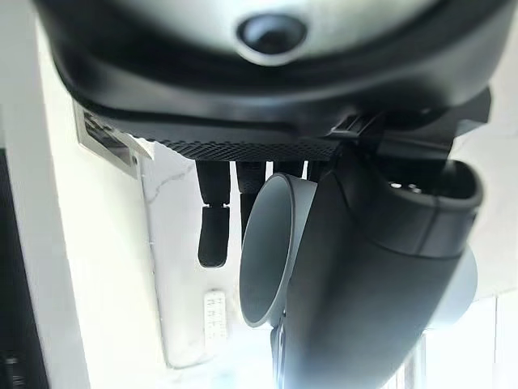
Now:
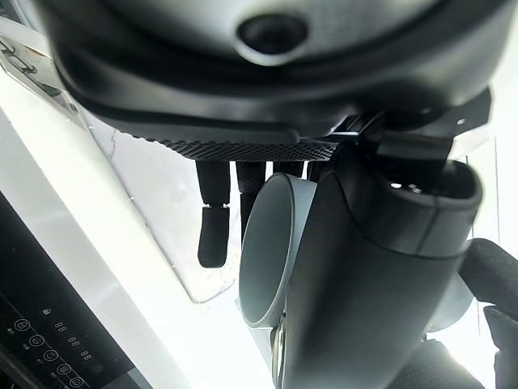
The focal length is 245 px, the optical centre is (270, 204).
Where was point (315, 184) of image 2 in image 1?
on the gripper
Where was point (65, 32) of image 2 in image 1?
on the gripper
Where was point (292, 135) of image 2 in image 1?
on the gripper
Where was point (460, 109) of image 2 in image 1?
on the gripper
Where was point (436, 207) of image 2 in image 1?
on the gripper
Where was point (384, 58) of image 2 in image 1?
on the gripper
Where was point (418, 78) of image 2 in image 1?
on the gripper
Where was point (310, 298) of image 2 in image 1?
on the gripper
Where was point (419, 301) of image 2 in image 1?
on the gripper
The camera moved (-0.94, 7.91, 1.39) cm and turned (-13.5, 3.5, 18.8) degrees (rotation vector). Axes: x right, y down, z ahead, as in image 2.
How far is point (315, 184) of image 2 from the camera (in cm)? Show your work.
Same point in image 1: it moves with the camera, so can't triangulate
Estimated depth ≈ 11.7 cm
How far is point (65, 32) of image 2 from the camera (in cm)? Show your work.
Same point in image 1: it moves with the camera, so can't triangulate
Estimated depth ≈ 4.2 cm
